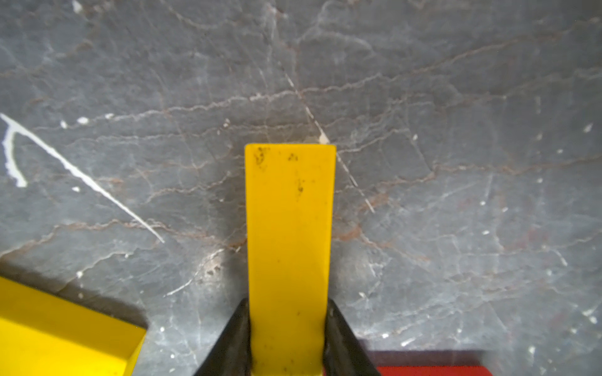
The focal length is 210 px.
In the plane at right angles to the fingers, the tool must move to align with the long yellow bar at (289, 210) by 0.2 cm to the left and 5.1 cm up.
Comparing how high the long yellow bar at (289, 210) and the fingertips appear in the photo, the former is higher.
